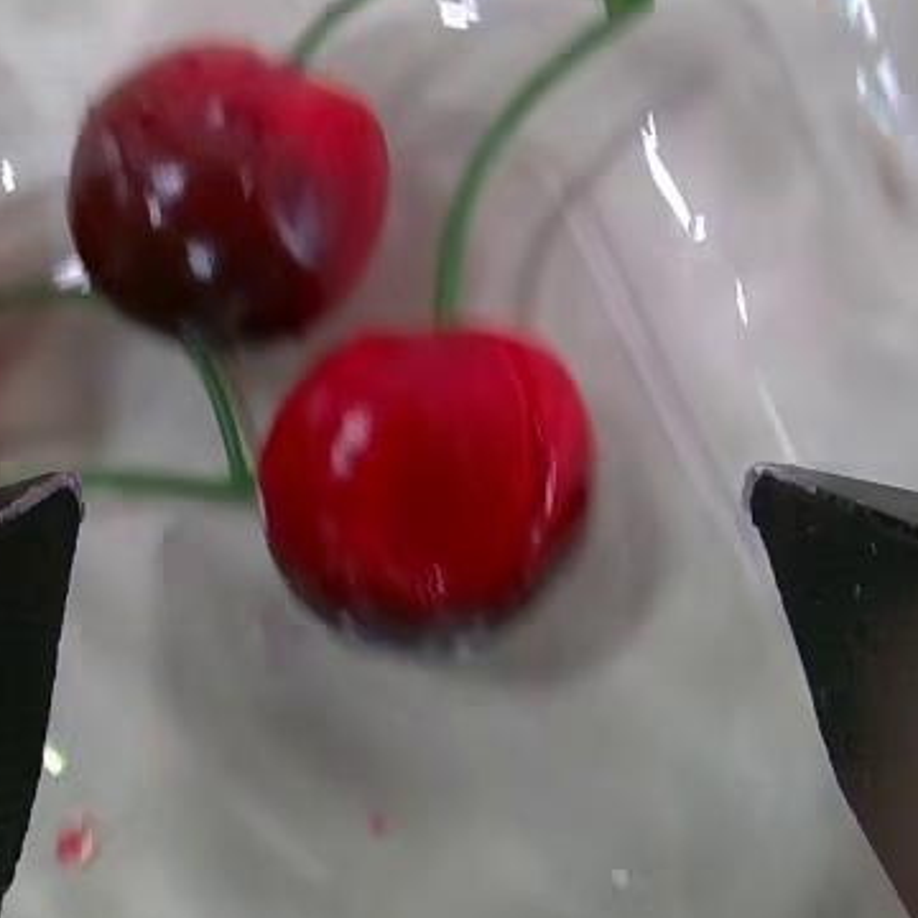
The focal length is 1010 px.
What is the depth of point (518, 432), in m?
0.089
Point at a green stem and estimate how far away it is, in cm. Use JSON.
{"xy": [470, 189], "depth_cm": 10.9}
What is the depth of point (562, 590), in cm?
10.6
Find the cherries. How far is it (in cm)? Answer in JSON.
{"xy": [228, 189], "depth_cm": 9.4}
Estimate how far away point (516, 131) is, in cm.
10.9
